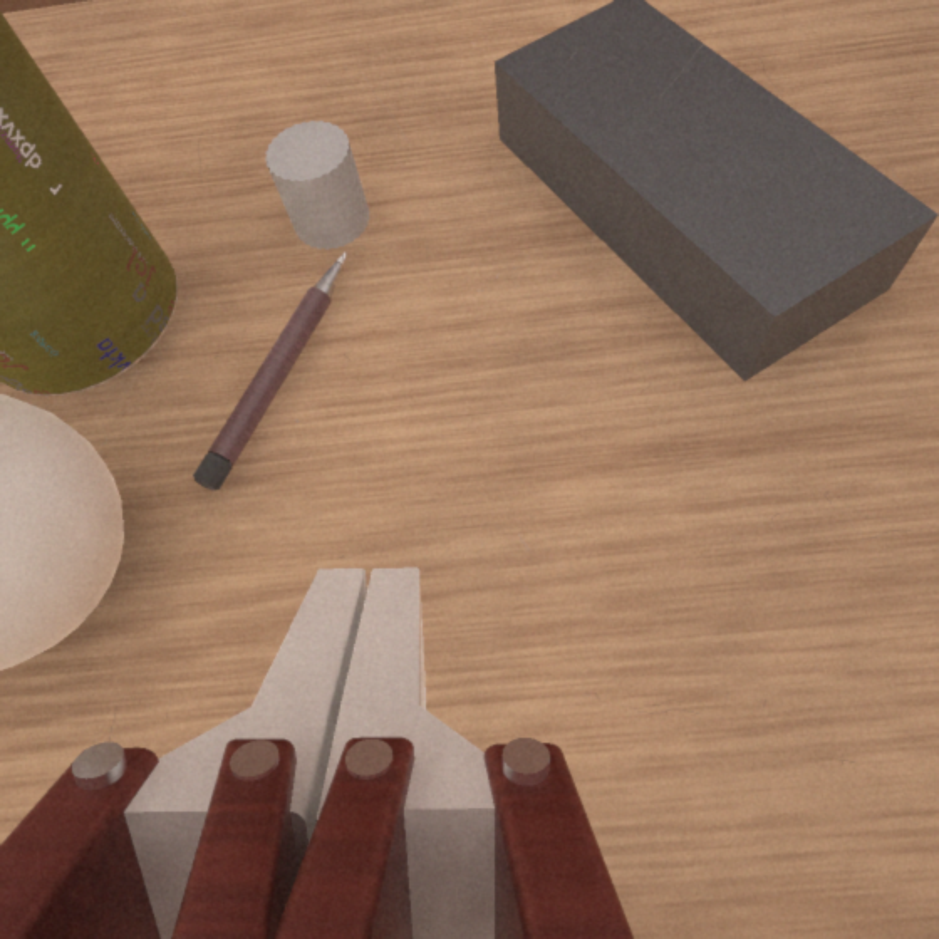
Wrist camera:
[INFO] fingertips to the cap (centimeters; use signs: + is left and down and forward): [3.1, -6.1, 14.2]
[INFO] closer to fingertips, pixel 575,155 vs pixel 141,409: pixel 141,409
[INFO] fingertip proximity the pen or the block: pen
[INFO] pixel 2,195 sideways correction (centimeters; positive means left): 9.3
[INFO] end effector approach distance pixel 2,195 (centimeters): 8.5
